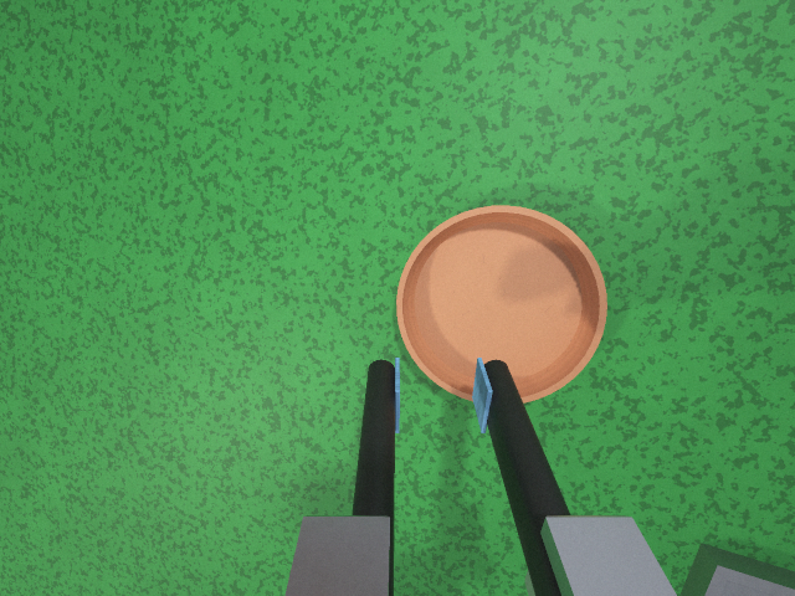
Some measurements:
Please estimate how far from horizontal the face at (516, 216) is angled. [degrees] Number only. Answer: 71
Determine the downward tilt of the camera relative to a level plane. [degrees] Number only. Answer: 74
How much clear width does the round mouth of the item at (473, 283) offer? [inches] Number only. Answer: 4.0
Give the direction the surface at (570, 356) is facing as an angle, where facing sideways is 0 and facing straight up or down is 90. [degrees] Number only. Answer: 17
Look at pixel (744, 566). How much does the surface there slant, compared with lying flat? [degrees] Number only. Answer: 90
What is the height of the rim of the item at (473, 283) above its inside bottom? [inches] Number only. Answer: 0.6
